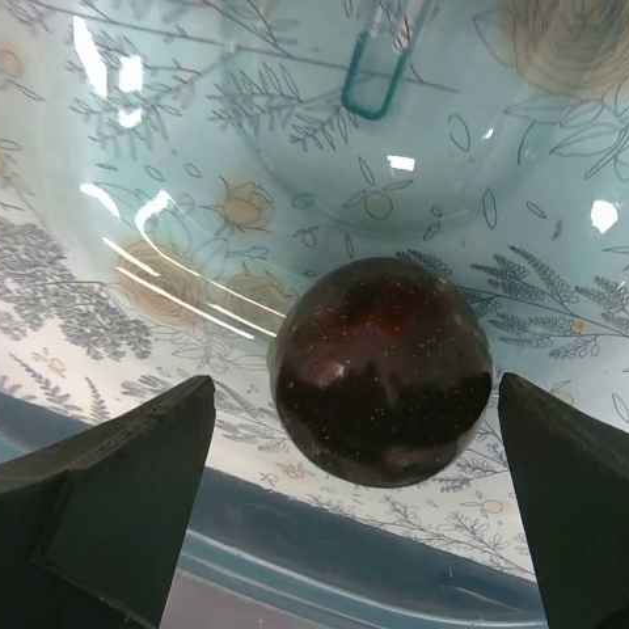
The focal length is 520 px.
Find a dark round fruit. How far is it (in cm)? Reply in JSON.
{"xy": [379, 361], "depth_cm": 13.6}
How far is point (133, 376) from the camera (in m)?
0.243
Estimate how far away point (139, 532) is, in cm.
9.9
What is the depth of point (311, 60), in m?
0.146
